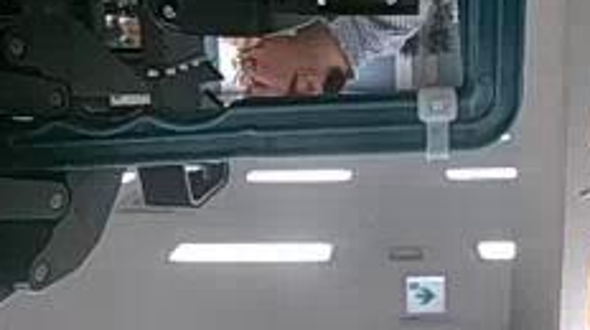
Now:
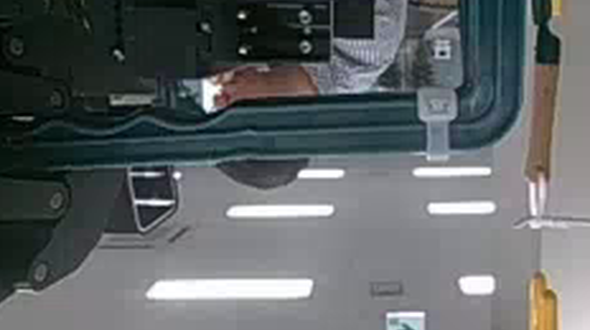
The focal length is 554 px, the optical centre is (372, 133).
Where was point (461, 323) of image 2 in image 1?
[481, 288]
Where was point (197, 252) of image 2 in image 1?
[218, 216]
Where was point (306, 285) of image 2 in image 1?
[326, 249]
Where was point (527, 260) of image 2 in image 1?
[550, 226]
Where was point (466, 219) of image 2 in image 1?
[487, 184]
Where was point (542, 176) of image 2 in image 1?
out of view
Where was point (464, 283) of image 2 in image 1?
[483, 248]
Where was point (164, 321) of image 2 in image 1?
[184, 285]
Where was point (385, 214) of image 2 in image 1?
[404, 180]
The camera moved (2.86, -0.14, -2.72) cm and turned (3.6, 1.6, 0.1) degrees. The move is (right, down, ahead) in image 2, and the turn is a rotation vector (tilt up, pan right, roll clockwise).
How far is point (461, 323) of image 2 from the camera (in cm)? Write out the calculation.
Match in image 1: (481, 288)
Lens distortion: small
Corrected for the turn = (481, 288) rotated by (-3.6, -1.6, -0.1) degrees = (467, 325)
Shift in x = 467 - 461 = 6 px, too small to triangulate
Depth by eye ~ 314.7 cm
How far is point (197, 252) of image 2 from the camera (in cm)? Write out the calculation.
Match in image 1: (218, 216)
Lens distortion: small
Corrected for the turn = (218, 216) rotated by (-3.6, -1.6, -0.1) degrees = (199, 253)
Shift in x = 199 - 197 = 2 px, too small to triangulate
Depth by eye ~ 343.7 cm
